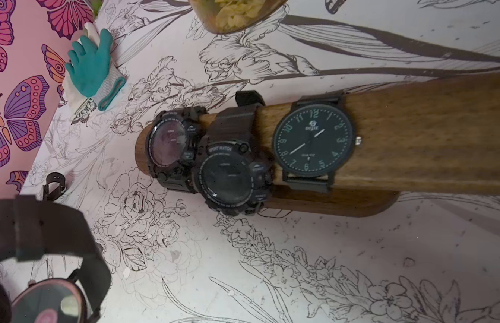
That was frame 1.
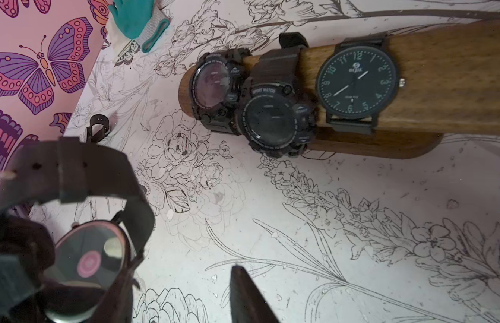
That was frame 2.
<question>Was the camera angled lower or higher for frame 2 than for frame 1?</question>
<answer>lower</answer>
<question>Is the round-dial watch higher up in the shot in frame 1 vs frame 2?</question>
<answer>no</answer>
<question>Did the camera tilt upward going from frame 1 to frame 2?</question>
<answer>no</answer>
